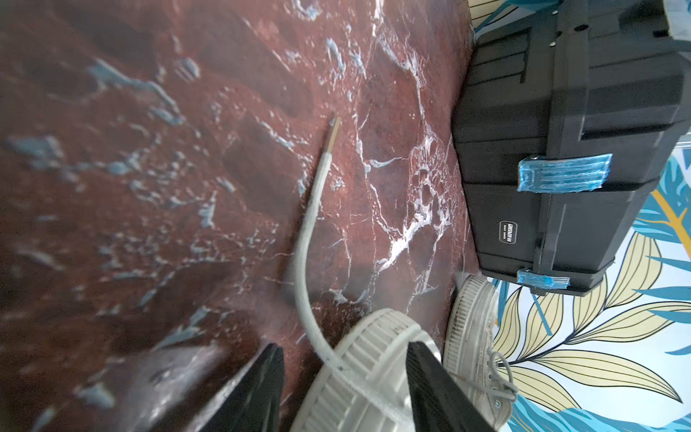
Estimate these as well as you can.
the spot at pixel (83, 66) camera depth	56 mm
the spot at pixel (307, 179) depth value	114 mm
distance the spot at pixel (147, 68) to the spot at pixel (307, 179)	64 mm
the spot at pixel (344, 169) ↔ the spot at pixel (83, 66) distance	100 mm
